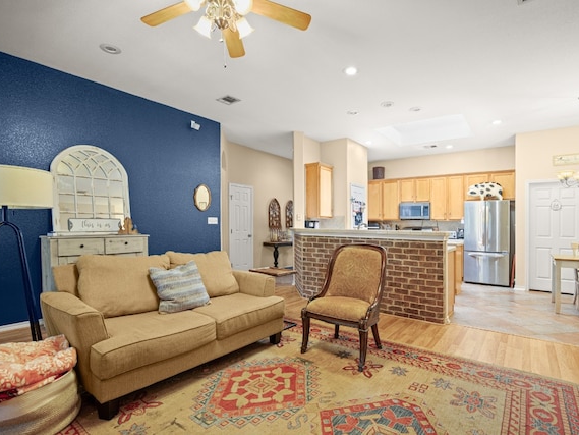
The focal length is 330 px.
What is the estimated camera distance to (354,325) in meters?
2.52

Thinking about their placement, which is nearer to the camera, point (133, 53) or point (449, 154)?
point (133, 53)

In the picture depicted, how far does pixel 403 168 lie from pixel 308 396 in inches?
253

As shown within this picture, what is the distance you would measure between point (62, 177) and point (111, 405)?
2.79m

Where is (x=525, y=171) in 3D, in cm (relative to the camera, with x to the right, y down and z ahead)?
(404, -78, 550)

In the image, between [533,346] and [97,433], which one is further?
[533,346]

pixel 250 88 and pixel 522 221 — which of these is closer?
pixel 250 88

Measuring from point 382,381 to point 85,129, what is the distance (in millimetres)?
4066

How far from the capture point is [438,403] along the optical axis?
2007 millimetres

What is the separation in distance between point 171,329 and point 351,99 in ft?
11.4

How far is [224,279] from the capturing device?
3115 millimetres

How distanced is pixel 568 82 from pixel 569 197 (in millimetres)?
2466

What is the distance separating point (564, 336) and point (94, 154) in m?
5.47

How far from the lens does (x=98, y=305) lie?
7.75 ft

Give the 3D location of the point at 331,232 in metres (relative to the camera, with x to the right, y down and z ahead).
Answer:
(0.60, 0.22, 4.67)

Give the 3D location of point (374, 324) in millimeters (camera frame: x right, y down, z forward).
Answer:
(722, 901, 2742)

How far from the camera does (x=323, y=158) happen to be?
645 centimetres

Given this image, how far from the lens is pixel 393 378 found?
91.8 inches

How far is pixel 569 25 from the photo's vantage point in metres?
2.60

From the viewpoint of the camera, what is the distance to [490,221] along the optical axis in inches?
233

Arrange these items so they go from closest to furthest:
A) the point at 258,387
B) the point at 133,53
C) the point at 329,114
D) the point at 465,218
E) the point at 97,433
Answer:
1. the point at 97,433
2. the point at 258,387
3. the point at 133,53
4. the point at 329,114
5. the point at 465,218

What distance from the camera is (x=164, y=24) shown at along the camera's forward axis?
8.96ft

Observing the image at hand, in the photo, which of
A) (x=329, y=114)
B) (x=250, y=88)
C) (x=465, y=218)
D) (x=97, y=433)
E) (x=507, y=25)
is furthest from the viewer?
(x=465, y=218)
